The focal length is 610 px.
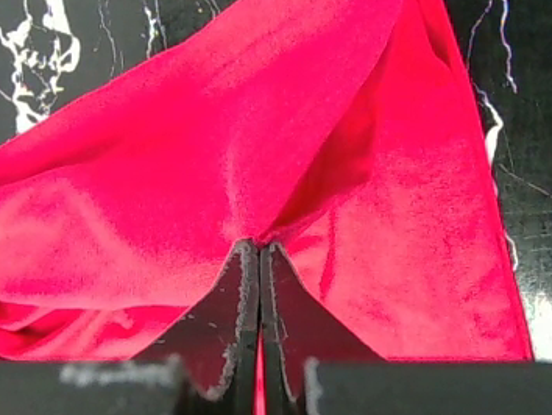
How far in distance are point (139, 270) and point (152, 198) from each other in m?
0.036

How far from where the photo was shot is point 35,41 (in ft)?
1.145

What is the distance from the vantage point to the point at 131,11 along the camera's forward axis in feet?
1.049

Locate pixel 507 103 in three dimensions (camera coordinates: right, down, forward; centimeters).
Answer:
(9.9, -4.4, 25.9)

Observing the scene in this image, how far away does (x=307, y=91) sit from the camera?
0.243 metres

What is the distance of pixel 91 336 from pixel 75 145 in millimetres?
110

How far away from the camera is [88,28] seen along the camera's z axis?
333 mm

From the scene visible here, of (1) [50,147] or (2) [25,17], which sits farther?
(2) [25,17]

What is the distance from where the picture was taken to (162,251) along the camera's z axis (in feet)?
0.941

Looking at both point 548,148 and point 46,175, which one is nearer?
point 548,148

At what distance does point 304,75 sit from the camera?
0.245 metres

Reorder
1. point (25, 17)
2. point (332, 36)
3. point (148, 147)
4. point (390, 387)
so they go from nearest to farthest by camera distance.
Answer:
point (390, 387)
point (332, 36)
point (148, 147)
point (25, 17)

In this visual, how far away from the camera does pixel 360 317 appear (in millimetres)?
282

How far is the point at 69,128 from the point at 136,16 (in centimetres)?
7.1

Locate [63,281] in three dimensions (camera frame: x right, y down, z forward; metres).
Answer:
(-0.113, 0.039, 0.323)

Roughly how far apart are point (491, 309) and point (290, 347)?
0.207 metres

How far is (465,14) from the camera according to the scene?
0.844 feet

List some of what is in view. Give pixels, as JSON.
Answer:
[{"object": "red cloth", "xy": [231, 141]}]
